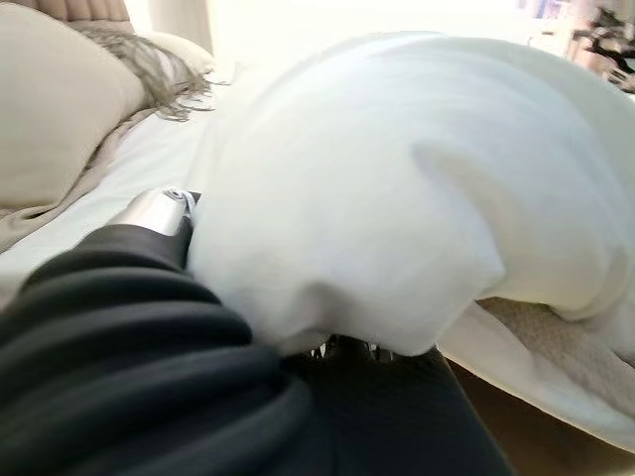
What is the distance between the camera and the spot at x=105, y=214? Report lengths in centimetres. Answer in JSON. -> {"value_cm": 39.8}
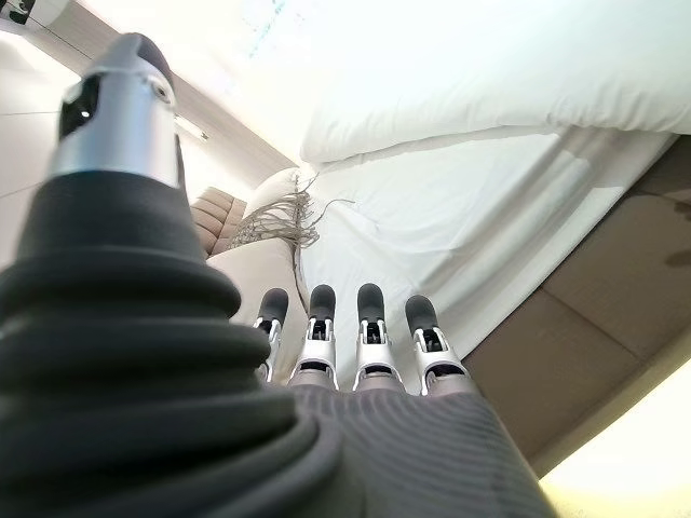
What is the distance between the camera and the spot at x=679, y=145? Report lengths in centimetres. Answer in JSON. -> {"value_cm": 52.6}
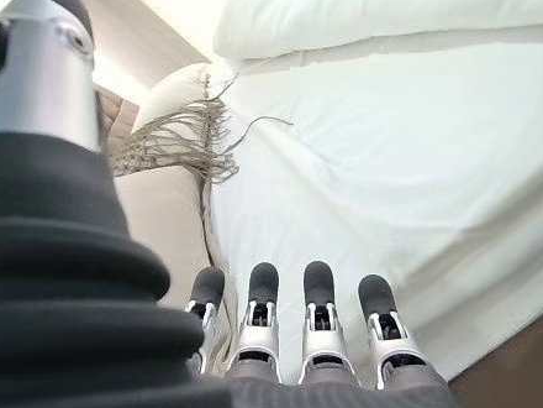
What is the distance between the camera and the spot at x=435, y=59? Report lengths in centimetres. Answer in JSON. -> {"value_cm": 56.8}
